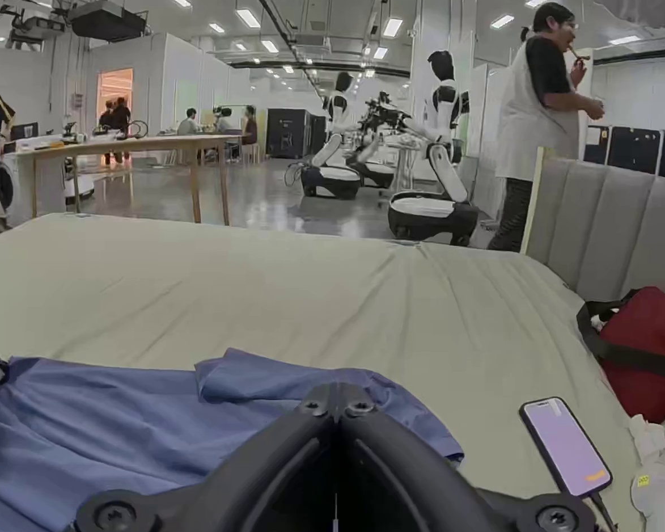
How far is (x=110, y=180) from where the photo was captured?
180.78 inches

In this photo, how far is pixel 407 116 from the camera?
2.053 m

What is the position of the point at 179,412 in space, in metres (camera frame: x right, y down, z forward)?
(-0.176, 0.169, 0.321)

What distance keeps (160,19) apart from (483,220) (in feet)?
26.130

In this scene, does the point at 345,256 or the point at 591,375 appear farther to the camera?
the point at 345,256

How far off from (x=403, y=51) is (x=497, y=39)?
89.89 inches

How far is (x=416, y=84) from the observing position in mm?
4978

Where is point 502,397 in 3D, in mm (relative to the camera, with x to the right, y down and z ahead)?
(238, 189, 391)

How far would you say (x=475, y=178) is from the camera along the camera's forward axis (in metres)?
3.777

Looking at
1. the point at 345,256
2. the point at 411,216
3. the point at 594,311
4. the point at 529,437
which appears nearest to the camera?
the point at 529,437

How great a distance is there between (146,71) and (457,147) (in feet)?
21.930

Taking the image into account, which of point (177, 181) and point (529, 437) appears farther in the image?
point (177, 181)

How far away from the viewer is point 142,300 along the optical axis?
1.843ft

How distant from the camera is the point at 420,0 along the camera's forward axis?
14.269 feet

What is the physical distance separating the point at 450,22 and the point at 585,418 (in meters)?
6.332

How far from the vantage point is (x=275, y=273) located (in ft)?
2.421

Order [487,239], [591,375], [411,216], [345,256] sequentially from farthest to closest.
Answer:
[487,239]
[411,216]
[345,256]
[591,375]

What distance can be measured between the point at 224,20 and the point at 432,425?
332.03 inches

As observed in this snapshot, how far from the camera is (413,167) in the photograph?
4.405m

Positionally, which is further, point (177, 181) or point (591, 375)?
point (177, 181)

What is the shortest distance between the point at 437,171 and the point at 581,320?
2012 millimetres

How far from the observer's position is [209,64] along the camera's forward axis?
6.413m

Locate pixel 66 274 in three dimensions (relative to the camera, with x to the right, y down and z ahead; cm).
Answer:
(-65.2, 3.0, 61.5)
